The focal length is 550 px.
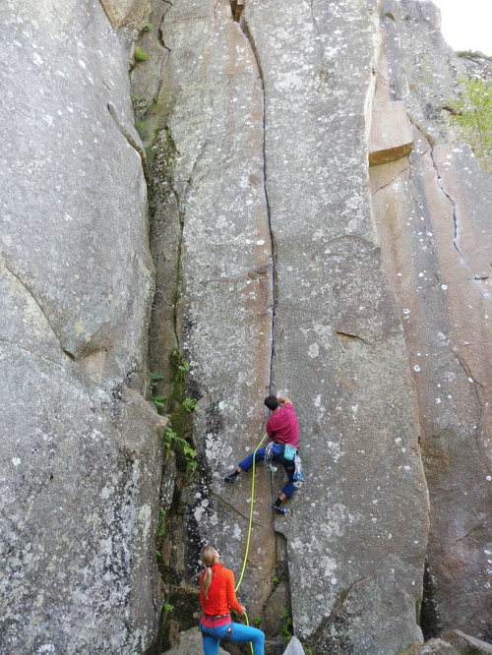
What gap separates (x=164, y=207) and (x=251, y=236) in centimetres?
158

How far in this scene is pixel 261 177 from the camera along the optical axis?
8438mm

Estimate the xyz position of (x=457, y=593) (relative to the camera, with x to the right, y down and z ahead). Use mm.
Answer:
(2452, 3093, 6410)

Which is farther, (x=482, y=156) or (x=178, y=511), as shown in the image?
(x=482, y=156)

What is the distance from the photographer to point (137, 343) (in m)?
7.23

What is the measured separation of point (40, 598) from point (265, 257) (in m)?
4.98

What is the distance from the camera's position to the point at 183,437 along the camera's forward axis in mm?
7105

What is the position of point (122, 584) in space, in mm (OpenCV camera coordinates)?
(-1269, 2644, 5668)

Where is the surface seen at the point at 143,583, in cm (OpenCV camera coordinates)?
(-110, 274, 590)

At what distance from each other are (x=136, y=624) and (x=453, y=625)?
3566mm

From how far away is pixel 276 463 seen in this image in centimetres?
667

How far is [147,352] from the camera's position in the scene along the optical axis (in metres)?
7.57

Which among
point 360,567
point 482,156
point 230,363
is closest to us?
point 360,567

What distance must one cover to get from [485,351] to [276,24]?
22.0 feet

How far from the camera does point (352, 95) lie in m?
8.70

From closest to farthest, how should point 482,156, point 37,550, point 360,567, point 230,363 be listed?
point 37,550 < point 360,567 < point 230,363 < point 482,156

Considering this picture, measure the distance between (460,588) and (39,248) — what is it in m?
6.17

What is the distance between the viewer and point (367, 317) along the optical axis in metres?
7.31

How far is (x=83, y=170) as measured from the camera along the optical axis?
7.02m

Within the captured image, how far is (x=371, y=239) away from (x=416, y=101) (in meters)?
3.44

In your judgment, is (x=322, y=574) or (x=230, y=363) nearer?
(x=322, y=574)

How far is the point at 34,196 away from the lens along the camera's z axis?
6230 millimetres

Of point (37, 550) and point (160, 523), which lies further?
point (160, 523)
